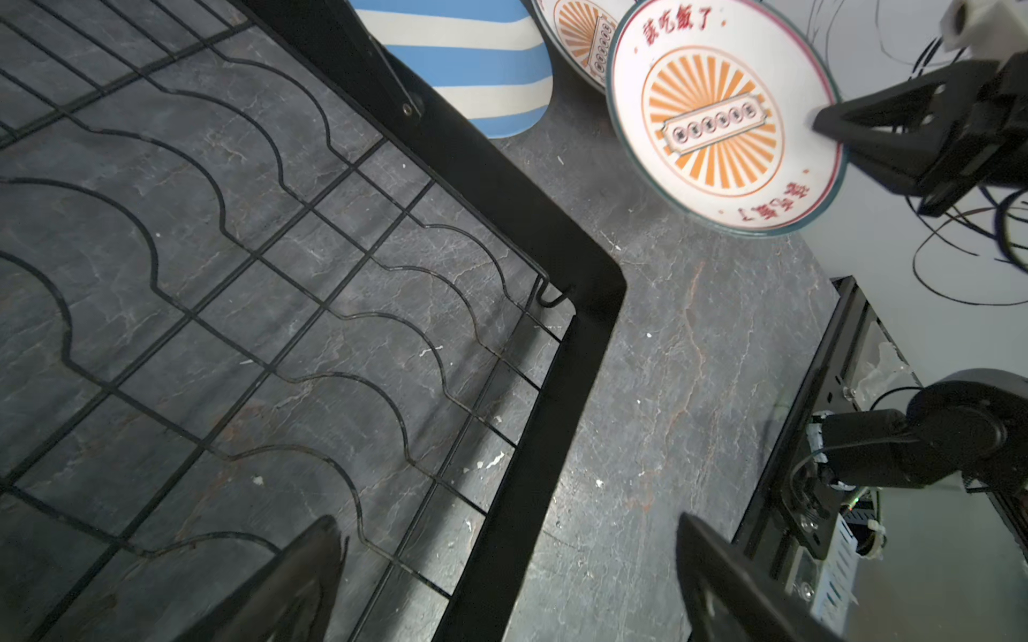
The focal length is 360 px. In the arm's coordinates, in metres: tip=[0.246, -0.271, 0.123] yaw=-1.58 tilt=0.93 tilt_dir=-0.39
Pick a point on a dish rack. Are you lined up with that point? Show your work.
Dish rack: pixel (308, 313)
Spot straight below the gripper: (416, 499)
Offset right in the image ≈ -0.066 m
Offset up in the image ≈ 0.085 m
Image right, in the arm's axes = (cos(yaw), sin(yaw)) = (cos(-1.58), sin(-1.58)) = (-0.009, -1.000)
Image up, in the arm's axes = (-sin(yaw), cos(yaw)) = (1.000, -0.009)
Move = offset right · image right + offset up · image up = -0.066 · (-0.009, -1.000) + 0.085 · (1.000, -0.009) = (0.086, 0.065) m
New position = tip + move = (0.246, -0.271) + (0.086, 0.065) = (0.332, -0.206) m
Length of the move = √(0.086² + 0.065²) = 0.108 m
Lined up (within 0.02 m)? 0.108 ≥ 0.02, so no
